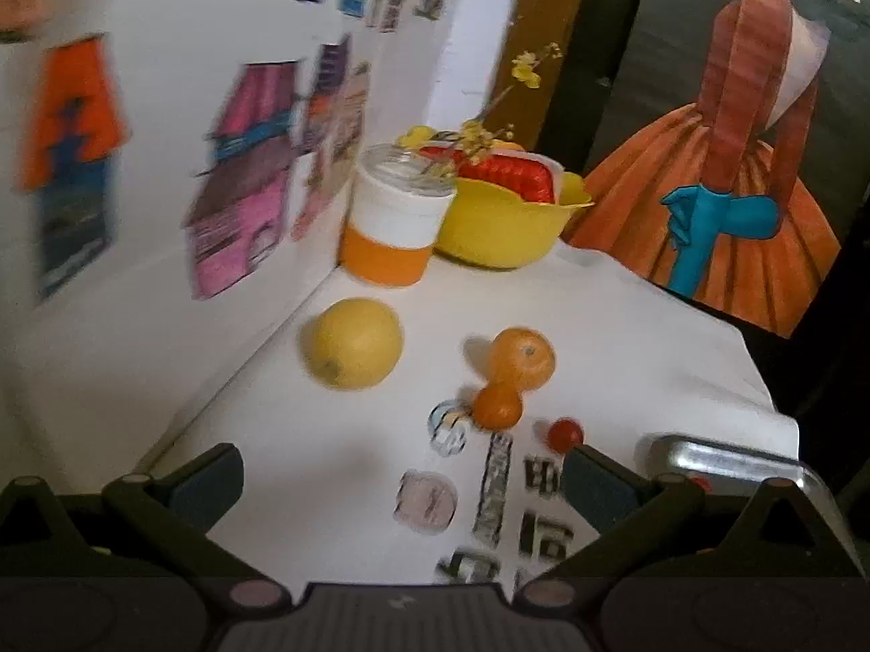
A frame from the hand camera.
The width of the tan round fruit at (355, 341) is 5.8 cm.
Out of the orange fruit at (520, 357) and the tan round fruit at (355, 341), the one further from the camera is the orange fruit.
